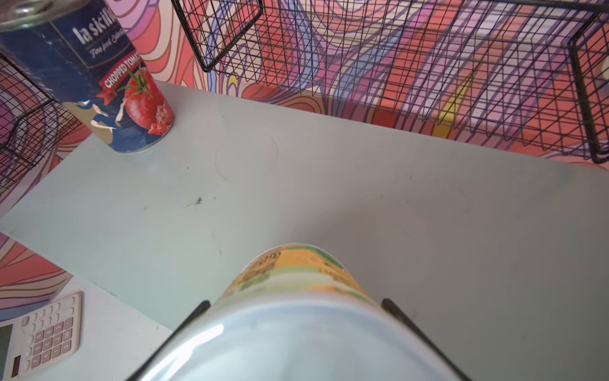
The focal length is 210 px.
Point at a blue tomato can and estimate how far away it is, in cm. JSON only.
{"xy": [66, 40], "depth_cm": 14.2}
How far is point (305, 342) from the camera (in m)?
0.062
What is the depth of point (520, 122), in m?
0.326
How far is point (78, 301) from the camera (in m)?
0.485
